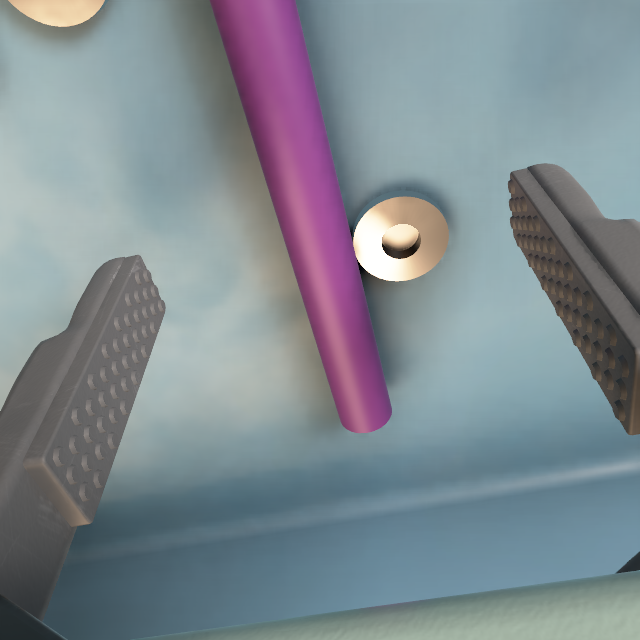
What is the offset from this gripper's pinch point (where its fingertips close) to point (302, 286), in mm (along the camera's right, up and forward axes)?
(-6, -9, 15)

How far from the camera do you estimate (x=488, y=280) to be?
0.164 metres

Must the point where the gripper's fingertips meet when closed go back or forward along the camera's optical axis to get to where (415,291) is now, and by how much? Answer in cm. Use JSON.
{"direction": "forward", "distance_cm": 3.2}

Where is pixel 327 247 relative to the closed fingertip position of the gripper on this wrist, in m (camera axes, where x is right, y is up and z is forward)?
(0.000, 0.000, 0.006)

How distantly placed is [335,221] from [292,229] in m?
0.010

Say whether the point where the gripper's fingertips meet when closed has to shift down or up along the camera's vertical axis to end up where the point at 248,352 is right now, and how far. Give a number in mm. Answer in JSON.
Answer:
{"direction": "down", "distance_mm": 26}

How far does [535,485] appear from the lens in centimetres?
20.9

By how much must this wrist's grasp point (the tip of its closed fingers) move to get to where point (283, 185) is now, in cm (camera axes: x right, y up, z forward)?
(-0.9, 1.2, -0.3)

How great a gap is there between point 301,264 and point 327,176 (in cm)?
2.2

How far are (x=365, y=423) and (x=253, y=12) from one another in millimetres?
110

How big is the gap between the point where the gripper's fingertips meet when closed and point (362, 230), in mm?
19

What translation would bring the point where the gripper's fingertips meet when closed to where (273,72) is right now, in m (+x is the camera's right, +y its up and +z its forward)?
(-0.010, 0.031, -0.017)

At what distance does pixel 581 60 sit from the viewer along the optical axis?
131 mm

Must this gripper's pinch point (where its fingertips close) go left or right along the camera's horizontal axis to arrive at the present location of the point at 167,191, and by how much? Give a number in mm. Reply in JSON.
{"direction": "left", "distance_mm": 39}

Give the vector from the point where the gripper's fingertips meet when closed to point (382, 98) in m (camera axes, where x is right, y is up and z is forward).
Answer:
(0.013, 0.033, 0.001)

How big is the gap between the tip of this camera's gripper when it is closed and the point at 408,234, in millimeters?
30

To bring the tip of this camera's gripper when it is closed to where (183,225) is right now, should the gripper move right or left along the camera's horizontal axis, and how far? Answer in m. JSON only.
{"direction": "left", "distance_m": 0.036}

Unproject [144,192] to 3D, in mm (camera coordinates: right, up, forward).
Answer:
(-43, 31, 148)

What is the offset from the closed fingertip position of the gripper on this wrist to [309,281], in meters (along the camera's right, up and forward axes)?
(-0.004, -0.007, 0.012)

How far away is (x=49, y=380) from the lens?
0.327 feet
